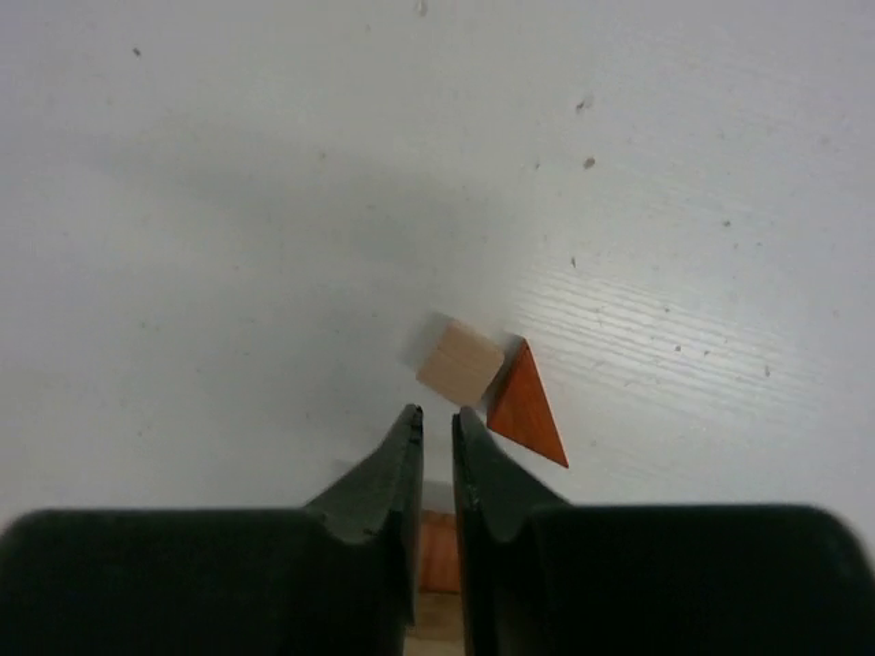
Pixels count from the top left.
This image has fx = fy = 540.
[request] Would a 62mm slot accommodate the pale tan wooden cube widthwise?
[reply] Yes
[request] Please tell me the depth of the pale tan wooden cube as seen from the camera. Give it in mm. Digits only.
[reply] 240
